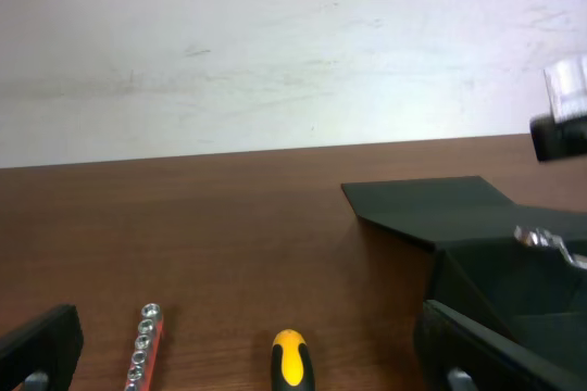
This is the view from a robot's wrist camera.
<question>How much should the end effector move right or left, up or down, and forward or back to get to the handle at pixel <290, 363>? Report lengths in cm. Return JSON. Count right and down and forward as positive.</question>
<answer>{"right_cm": 2.8, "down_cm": 13.0, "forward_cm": 9.1}</answer>
